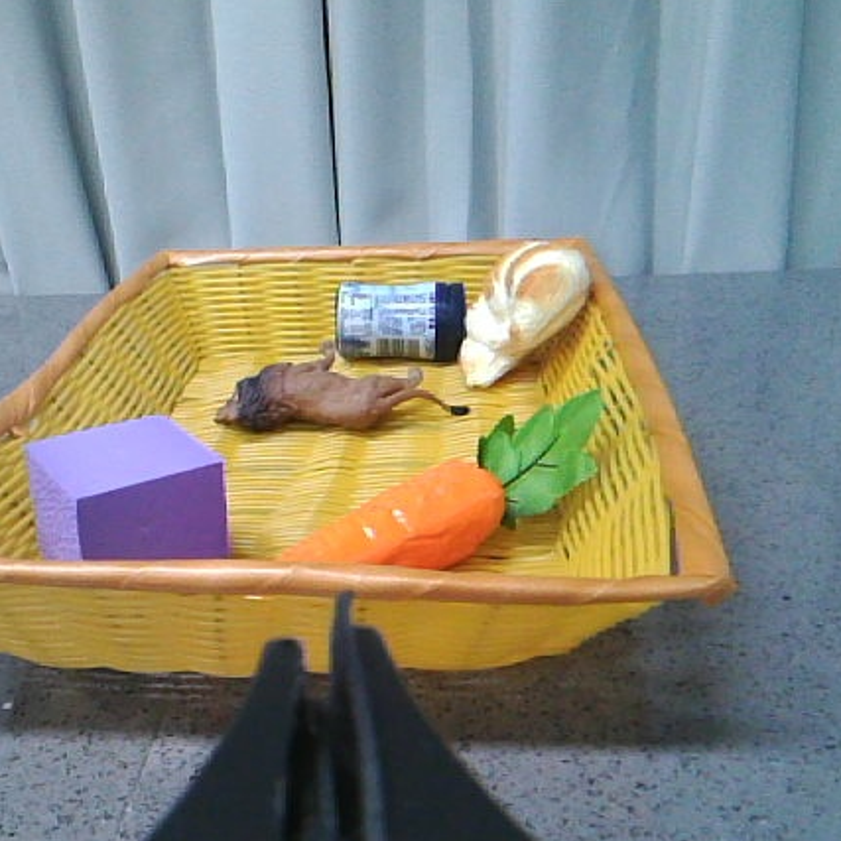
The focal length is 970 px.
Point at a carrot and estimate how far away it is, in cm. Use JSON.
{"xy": [428, 520], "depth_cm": 36.5}
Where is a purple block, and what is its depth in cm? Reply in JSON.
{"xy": [130, 487], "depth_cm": 33.6}
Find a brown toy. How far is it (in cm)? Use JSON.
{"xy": [284, 392], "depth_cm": 53.0}
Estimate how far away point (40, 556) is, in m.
0.407
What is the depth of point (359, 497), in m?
0.472
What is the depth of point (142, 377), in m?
0.564
